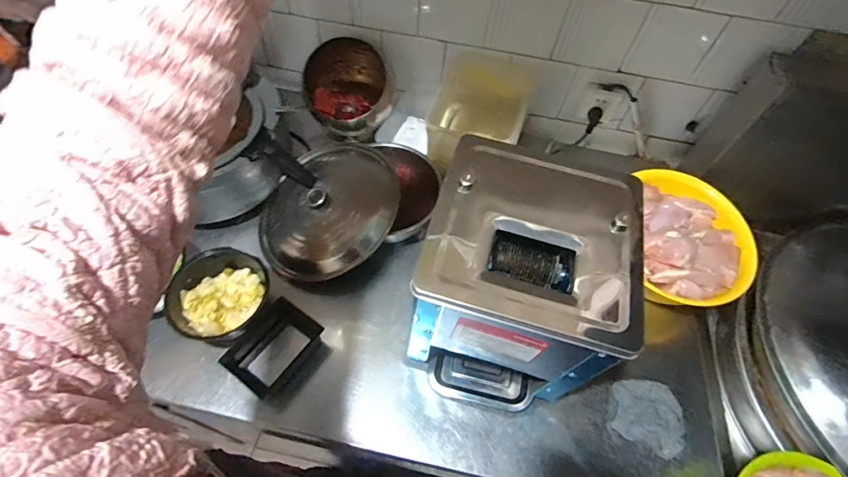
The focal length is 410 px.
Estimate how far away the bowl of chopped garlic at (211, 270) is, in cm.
75.2
